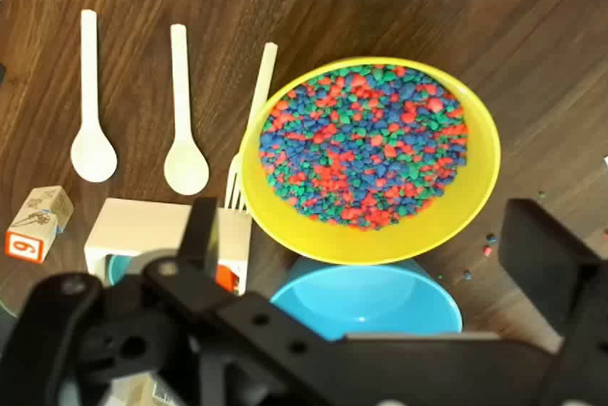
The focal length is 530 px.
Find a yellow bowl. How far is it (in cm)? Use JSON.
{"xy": [464, 199], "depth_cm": 38.1}
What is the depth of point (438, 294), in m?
0.451
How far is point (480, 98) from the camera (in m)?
0.393
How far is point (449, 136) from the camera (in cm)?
36.7
